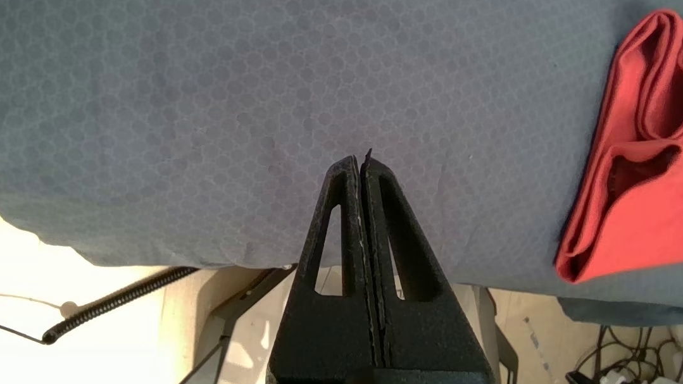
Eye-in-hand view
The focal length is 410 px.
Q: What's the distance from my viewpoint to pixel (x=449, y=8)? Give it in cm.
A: Estimated at 21.8cm.
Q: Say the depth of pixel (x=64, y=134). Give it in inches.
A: Roughly 6.9in from the viewpoint.
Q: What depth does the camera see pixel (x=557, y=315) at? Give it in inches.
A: Estimated at 42.9in.
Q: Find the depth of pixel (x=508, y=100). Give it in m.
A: Maybe 0.244m.
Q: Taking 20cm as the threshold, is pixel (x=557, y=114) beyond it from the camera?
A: Yep
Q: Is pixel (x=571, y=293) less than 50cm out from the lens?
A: Yep
